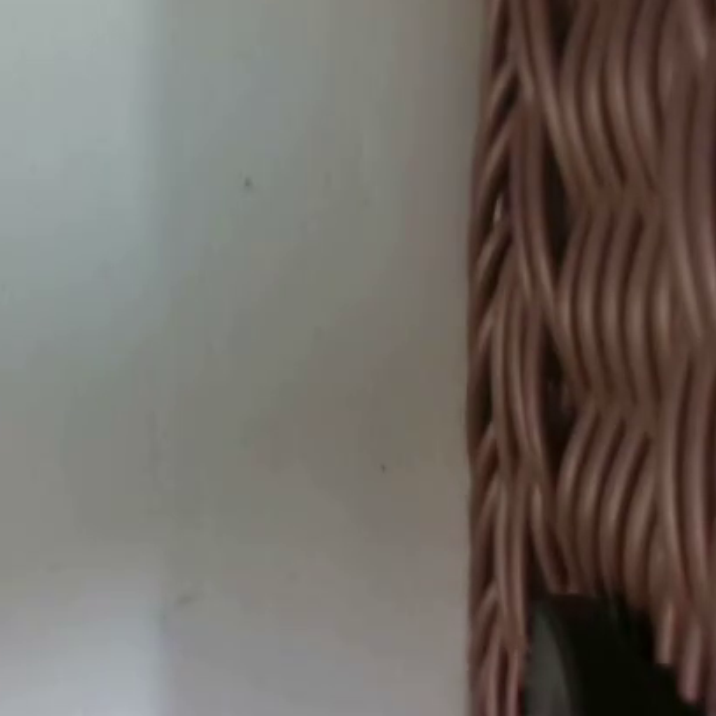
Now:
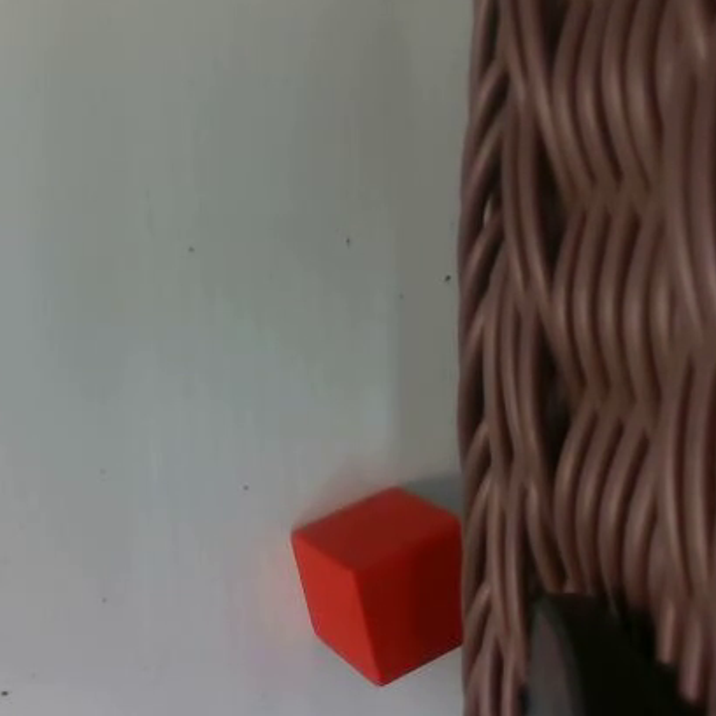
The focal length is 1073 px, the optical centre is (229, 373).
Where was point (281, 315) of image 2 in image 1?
out of view
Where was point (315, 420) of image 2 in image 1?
out of view
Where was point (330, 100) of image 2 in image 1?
out of view
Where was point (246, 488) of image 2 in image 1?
out of view
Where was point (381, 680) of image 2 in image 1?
out of view
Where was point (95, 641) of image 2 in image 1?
out of view
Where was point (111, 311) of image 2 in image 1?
out of view
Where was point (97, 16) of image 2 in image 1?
out of view
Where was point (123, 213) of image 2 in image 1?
out of view
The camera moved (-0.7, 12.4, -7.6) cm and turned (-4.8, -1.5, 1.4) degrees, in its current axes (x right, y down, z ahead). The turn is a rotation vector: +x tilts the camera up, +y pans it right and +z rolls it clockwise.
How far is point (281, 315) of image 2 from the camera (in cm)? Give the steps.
Match in image 1: out of view, so can't triangulate
Estimated depth ≈ 24.0 cm
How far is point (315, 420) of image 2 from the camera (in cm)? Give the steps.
Match in image 1: out of view, so can't triangulate
Estimated depth ≈ 24.8 cm
